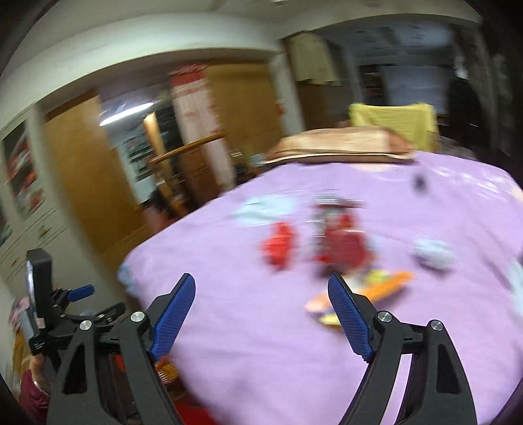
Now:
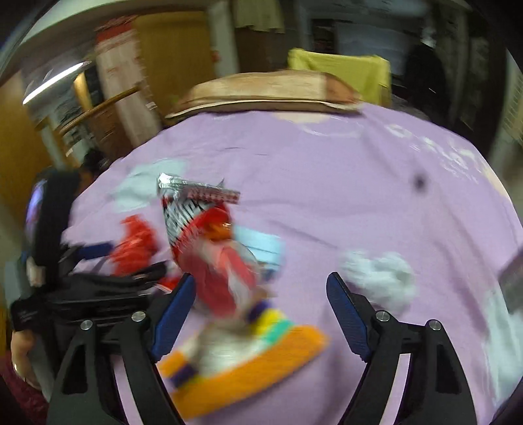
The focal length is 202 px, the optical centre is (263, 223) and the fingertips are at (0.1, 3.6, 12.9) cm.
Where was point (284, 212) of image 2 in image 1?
[372, 225]
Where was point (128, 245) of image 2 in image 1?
[281, 238]
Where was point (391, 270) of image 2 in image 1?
[442, 247]
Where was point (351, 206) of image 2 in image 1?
[414, 222]
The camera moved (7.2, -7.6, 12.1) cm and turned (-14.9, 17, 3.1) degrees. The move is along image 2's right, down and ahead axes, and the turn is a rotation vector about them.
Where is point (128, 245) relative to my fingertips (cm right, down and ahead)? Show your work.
Same point in image 1: (281, 238)
Lens distortion: too large to triangulate
Depth by eye ≈ 16.7 cm
Right of the camera ≈ -13.4 cm
Down from the camera ≈ 2.2 cm
From the fingertips = (right, down, depth) - fingertips = (-13.4, 2.2, 16.7) - (0.1, 3.6, 12.9) = (-13.5, -1.4, 3.8) cm
Between the fingers? no
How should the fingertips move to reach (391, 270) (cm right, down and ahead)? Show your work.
Same point in image 1: (442, 247)
Lens distortion: large, but it has little effect on this depth
Without the rotation = (442, 247) rotated by (14.9, -17, -3.1) degrees = (356, 188)
Parallax in y = 188 - 270 = -82 px
Pixels from centre = 188 - 223 = -35 px
Depth = (focal length · move down - pixels from centre · move ahead) / parallax = (202 · (-7.6) - (-35) · 12.1) / (-82) = (-1535.2 - (-423.5)) / (-82) = -1111.7 / (-82) = 13.6 cm
Right of the camera ≈ 10.4 cm
Down from the camera ≈ 3.9 cm
From the fingertips = (right, down, depth) - fingertips = (10.4, 3.9, 13.6) - (0.1, 3.6, 12.9) = (10.3, 0.3, 0.7) cm
Between the fingers? no
